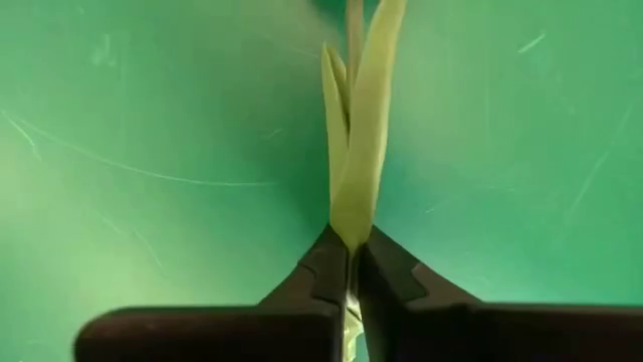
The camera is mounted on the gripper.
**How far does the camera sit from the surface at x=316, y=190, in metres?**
0.105 m

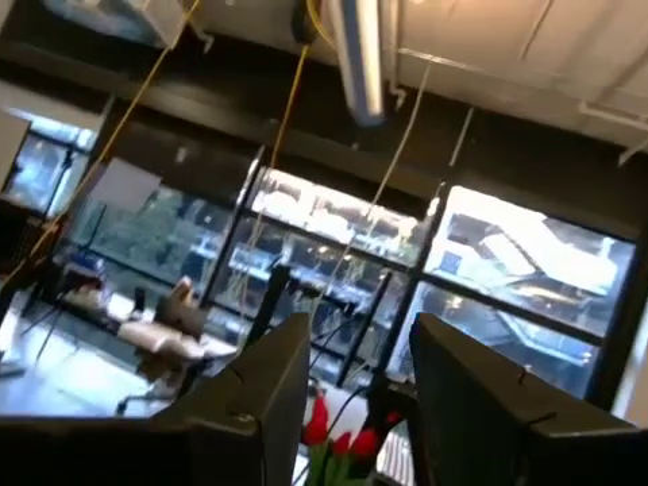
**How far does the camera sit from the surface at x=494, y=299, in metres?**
3.416 m

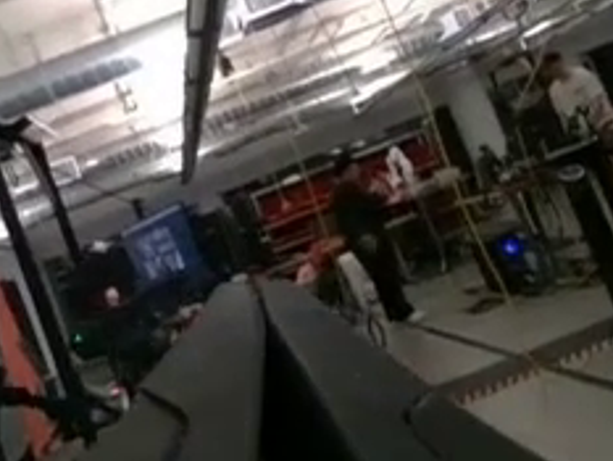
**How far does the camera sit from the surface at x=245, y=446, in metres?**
0.066 m

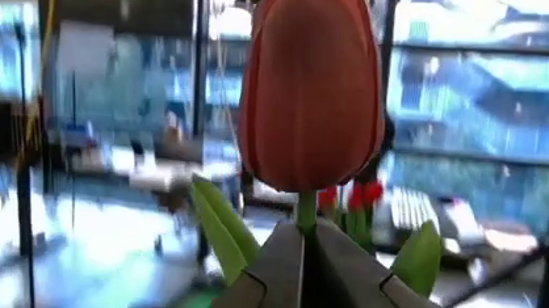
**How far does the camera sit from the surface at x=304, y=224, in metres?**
0.097 m

